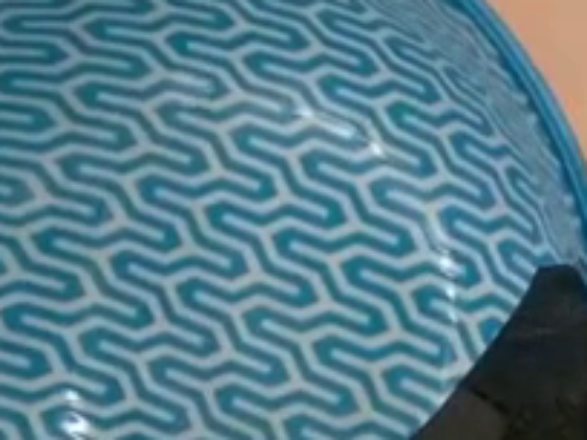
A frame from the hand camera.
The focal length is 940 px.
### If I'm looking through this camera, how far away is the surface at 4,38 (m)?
0.15m from the camera.

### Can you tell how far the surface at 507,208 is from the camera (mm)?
Estimated at 131mm.

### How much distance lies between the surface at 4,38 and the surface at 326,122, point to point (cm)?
Around 5cm.

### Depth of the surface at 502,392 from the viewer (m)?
0.07m or so.

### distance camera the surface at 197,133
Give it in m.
It's 0.15m away.

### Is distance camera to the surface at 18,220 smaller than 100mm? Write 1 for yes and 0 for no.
0

